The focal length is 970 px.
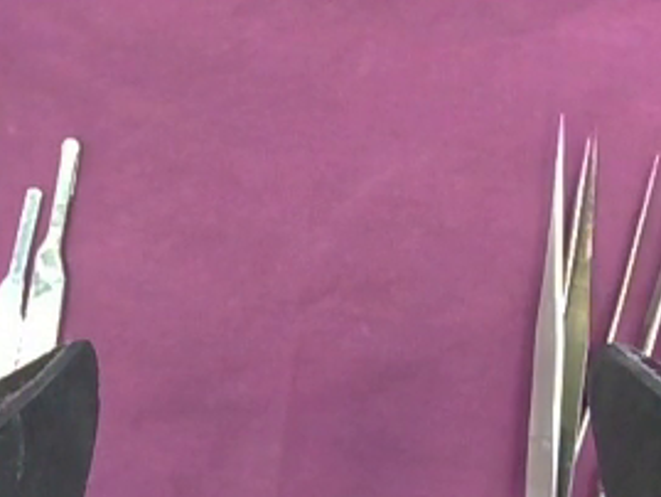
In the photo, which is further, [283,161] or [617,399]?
[283,161]

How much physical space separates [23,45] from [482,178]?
122mm

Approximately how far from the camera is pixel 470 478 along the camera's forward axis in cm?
24.1

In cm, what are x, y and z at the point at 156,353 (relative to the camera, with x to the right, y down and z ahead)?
(-4.4, 2.7, 24.7)

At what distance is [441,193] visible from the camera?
241 millimetres

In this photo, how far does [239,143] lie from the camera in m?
0.24

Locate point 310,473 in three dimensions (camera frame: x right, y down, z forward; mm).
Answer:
(-5, 57, 245)

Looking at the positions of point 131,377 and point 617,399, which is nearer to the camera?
point 617,399

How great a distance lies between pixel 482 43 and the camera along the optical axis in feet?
0.79

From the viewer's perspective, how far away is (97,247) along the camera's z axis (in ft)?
0.81

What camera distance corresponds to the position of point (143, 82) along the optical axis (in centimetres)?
24.7

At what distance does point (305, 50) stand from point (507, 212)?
6.5cm

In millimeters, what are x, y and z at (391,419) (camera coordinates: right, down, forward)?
(15, 43, 243)

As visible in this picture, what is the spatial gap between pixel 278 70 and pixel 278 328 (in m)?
0.07

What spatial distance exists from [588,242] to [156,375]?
0.11 meters

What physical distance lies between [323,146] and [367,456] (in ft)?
0.26

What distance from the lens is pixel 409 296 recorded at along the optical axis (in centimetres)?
24.2

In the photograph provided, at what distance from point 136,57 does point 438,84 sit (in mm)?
77

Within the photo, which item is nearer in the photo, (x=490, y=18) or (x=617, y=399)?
(x=617, y=399)

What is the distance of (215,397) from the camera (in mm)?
246

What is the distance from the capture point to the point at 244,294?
245mm
